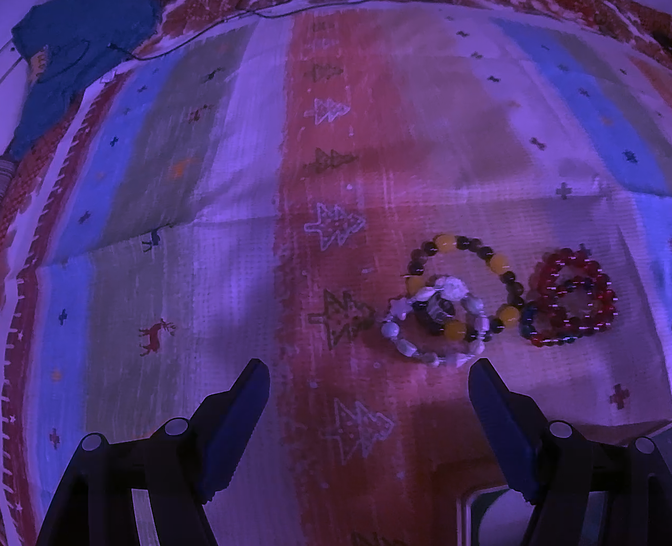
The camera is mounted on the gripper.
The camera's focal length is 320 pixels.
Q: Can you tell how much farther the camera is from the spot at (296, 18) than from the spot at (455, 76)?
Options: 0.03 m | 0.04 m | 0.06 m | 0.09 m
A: 0.09 m
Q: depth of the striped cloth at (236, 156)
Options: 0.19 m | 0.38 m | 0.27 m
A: 0.27 m
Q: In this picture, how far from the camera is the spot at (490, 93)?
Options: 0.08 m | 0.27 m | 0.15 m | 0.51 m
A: 0.27 m
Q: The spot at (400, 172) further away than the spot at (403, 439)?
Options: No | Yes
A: Yes
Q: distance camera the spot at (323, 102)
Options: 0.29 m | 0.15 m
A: 0.29 m
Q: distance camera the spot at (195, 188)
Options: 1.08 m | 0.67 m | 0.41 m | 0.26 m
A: 0.26 m
